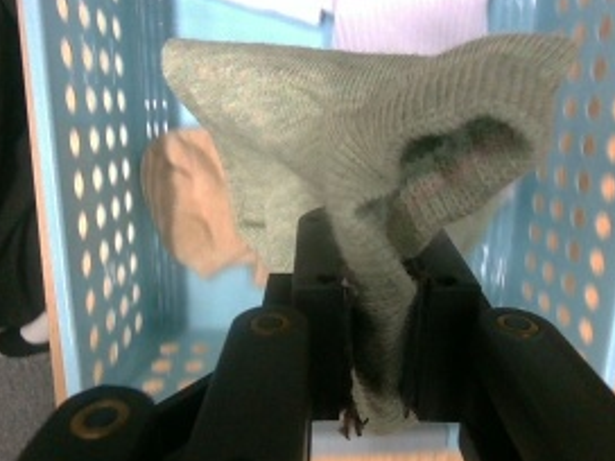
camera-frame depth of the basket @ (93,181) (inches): 7.5
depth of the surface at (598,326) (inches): 7.6
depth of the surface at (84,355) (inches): 7.3
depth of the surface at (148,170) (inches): 9.2
